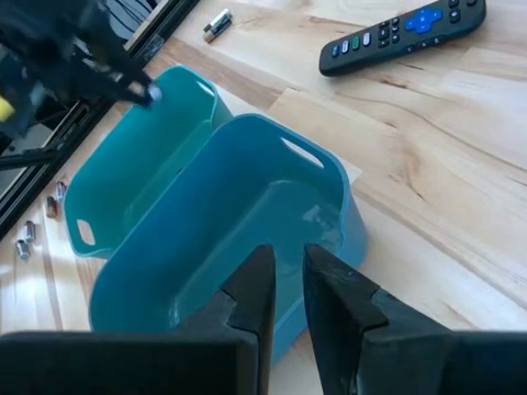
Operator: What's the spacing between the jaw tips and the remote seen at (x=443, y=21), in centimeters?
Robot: The Euclidean distance from the gripper fingertips to the remote seen at (x=443, y=21) is 28 centimeters.
